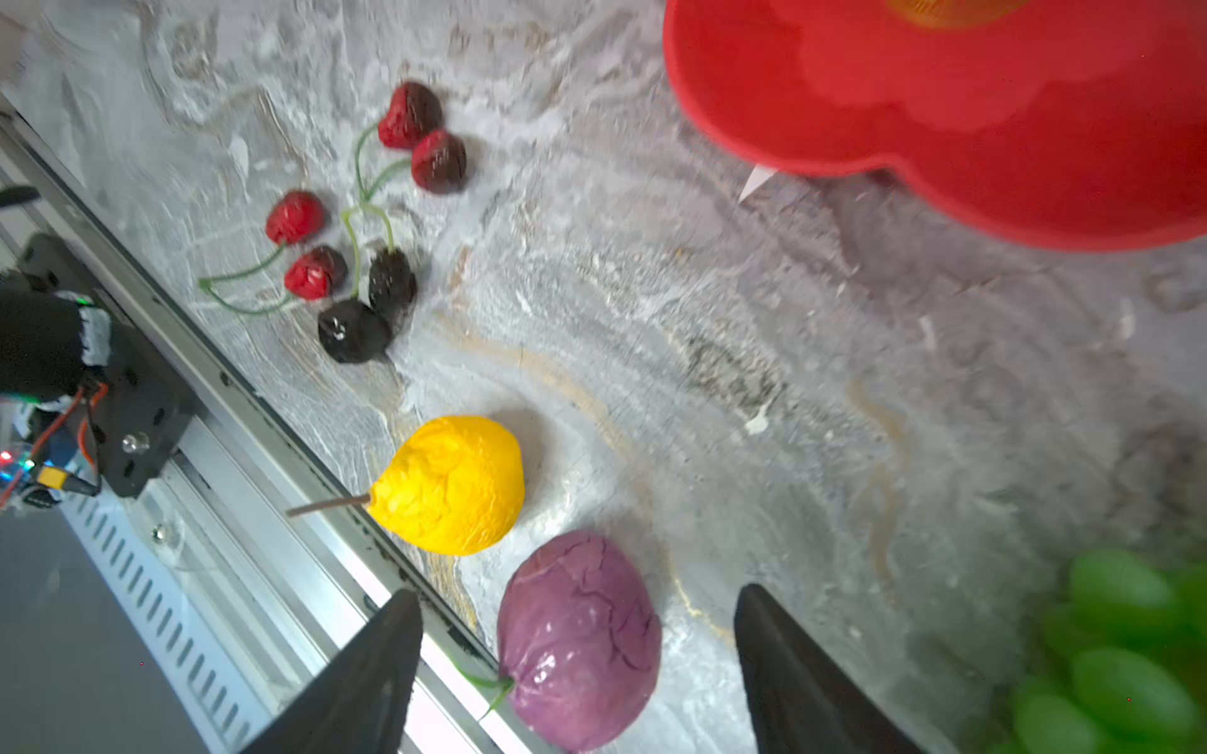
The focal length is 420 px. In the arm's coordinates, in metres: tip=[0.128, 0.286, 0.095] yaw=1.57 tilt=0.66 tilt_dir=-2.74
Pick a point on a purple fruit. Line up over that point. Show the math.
Purple fruit: pixel (580, 626)
Going straight down, the gripper lands at: (630, 525)
Offset right in the image ≈ -0.007 m
Offset up in the image ≈ -0.018 m
Image right, in the arm's axes = (cos(yaw), sin(yaw)) = (cos(1.57), sin(1.57)) = (0.001, 1.000)
Image up, in the arm's axes = (-sin(yaw), cos(yaw)) = (-1.000, 0.001)
Move = offset right × image right + offset up × image up = -0.007 × (0.001, 1.000) + (-0.018) × (-1.000, 0.001) = (0.018, -0.007) m
New position = tip + move = (0.128, 0.286) + (0.018, -0.007) = (0.146, 0.279) m
Length of the move = √(0.018² + (-0.007)²) = 0.019 m
Lined up to begin with (within 0.02 m)? 0.019 < 0.02, so yes
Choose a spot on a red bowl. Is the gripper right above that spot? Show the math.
Red bowl: pixel (1037, 119)
Going straight down, the gripper lands at: (630, 525)
Offset right in the image ≈ 0.144 m
Offset up in the image ≈ 0.134 m
Image right, in the arm's axes = (cos(yaw), sin(yaw)) = (cos(1.57), sin(1.57)) = (0.001, 1.000)
Image up, in the arm's axes = (-sin(yaw), cos(yaw)) = (-1.000, 0.001)
Move = offset right × image right + offset up × image up = 0.144 × (0.001, 1.000) + 0.134 × (-1.000, 0.001) = (-0.134, 0.144) m
New position = tip + move = (0.128, 0.286) + (-0.134, 0.144) = (-0.006, 0.430) m
Length of the move = √((-0.134)² + 0.144²) = 0.197 m
Lined up (within 0.02 m)? 0.197 ≥ 0.02, so no
